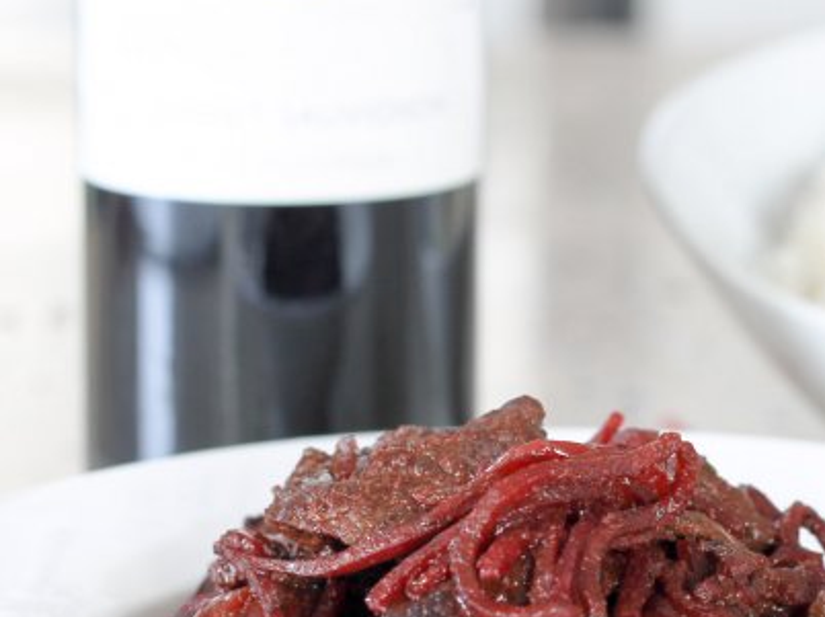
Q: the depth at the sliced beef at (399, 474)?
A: 58.0cm
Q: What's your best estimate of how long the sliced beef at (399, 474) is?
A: 4.9cm
